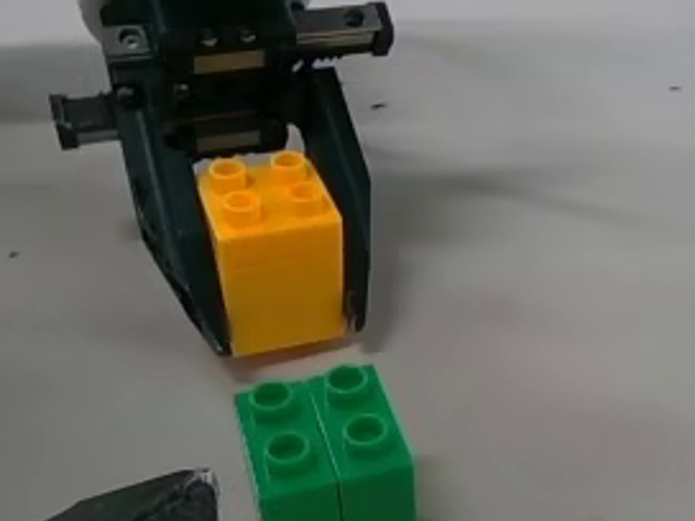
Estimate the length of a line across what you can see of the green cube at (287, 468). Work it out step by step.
Actual size ~ 1.5 cm
Edges: (251, 476), (330, 459)
Size in the image = sqrt((330 - 251)**2 + (476 - 459)**2) = 81 px
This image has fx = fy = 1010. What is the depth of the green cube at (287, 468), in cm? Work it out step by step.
Distance = focal length * actual size / size in the image = 1010 * 1.5 / 81 = 18.7 cm
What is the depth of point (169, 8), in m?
0.248
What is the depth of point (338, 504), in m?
0.188
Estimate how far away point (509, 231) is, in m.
0.309
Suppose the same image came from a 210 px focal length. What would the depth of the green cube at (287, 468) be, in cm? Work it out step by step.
Distance = focal length * actual size / size in the image = 210 * 1.5 / 81 = 3.9 cm
